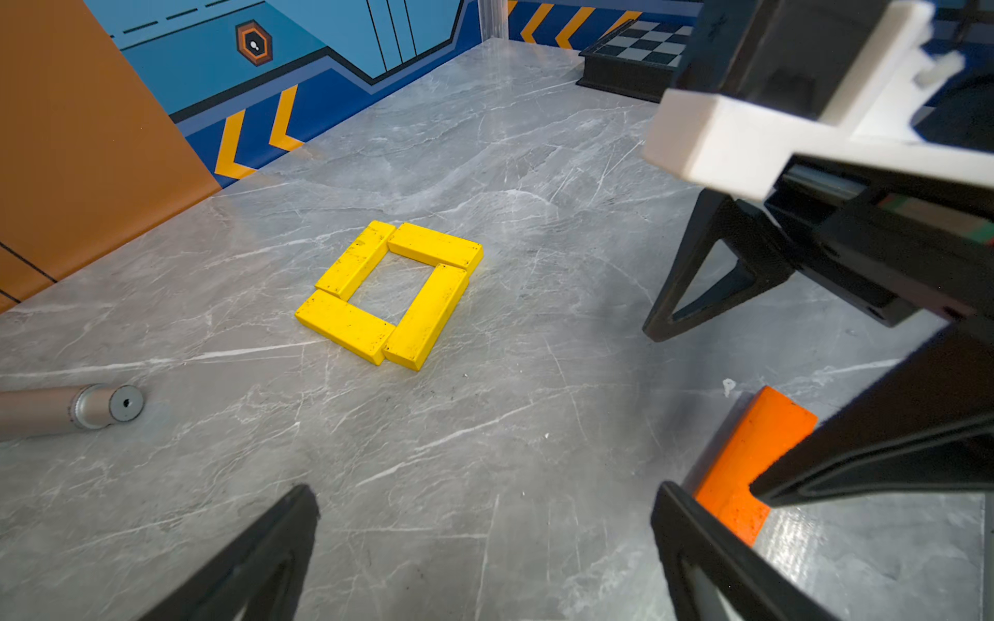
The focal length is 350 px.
Prompt: Is the arm lined up on the bright yellow rectangular block at x=412, y=339, give or take 0.05 m?
[1] Yes
[2] No
Response: [2]

Prompt: Give the along-axis distance from the fingertip plane to the bright yellow rectangular block at x=412, y=339.
[1] 0.164 m
[2] 0.323 m
[3] 0.635 m
Response: [1]

